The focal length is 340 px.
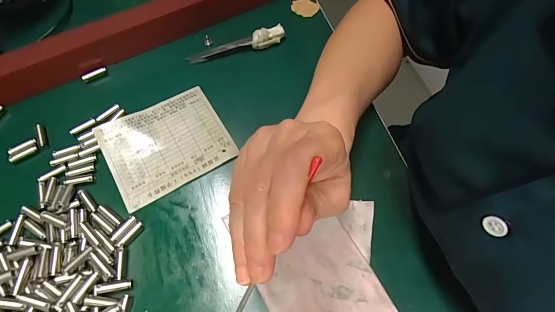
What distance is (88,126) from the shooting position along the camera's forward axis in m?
0.306

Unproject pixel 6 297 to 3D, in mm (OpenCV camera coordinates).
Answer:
(-198, 103, 238)

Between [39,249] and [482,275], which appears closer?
[482,275]

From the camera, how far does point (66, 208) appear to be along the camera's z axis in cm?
27.5

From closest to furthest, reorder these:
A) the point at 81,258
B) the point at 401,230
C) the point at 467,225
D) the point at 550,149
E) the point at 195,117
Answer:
the point at 550,149
the point at 467,225
the point at 81,258
the point at 401,230
the point at 195,117

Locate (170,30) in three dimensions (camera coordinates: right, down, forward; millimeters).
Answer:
(-115, -134, 348)

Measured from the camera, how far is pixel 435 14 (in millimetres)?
259

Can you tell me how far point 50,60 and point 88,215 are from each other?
15.6 cm

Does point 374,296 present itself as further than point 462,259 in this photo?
Yes

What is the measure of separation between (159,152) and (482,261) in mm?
255

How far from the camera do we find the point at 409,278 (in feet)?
0.888

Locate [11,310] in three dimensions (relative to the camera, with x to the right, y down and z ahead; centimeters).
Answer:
(-19.4, 11.2, 23.8)

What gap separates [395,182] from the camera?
0.989 ft

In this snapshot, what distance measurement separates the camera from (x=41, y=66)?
1.007 ft

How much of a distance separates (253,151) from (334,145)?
4.6 centimetres

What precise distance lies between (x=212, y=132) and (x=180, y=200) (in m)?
0.070

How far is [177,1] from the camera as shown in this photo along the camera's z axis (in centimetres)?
33.2

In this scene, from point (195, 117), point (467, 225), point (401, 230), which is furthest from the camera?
point (195, 117)

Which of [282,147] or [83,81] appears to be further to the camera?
[83,81]

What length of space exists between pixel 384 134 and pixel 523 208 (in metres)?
0.161

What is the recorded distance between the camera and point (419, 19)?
26.9cm

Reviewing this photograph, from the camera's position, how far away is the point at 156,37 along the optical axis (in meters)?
0.347

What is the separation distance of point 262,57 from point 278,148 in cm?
22.2
